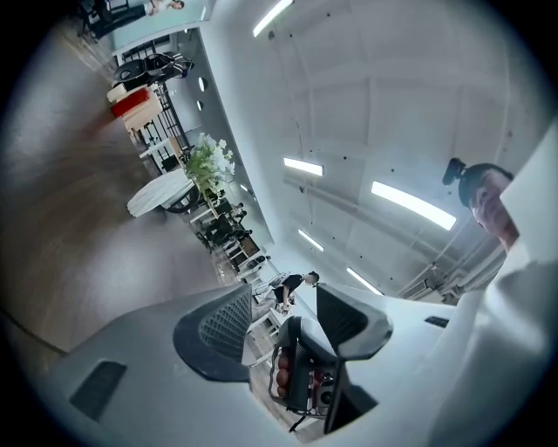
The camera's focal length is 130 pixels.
Prompt: Compared with the point at (332,198), is the point at (308,257) farther from the camera?
A) No B) Yes
Response: B

Prompt: please estimate depth for the point at (271,99)
A) 6.26m B) 2.87m
Response: B

Prompt: distance from camera to the point at (334,209)?
A) 5.90m B) 10.18m C) 1.98m D) 3.42m
Response: D

Prompt: Camera distance of the point at (293,213)?
A) 5.27m B) 3.71m C) 7.49m
Response: A

Prompt: Estimate the real-world distance between the point at (271,99) and the point at (293,213).
A) 2.41m B) 3.97m
Response: B

Prompt: Need depth of the point at (400,267) from the camera.
A) 0.55m B) 2.34m C) 1.13m
Response: B

Prompt: The point at (327,219) is less than 2m from camera, true?
A) Yes B) No
Response: B

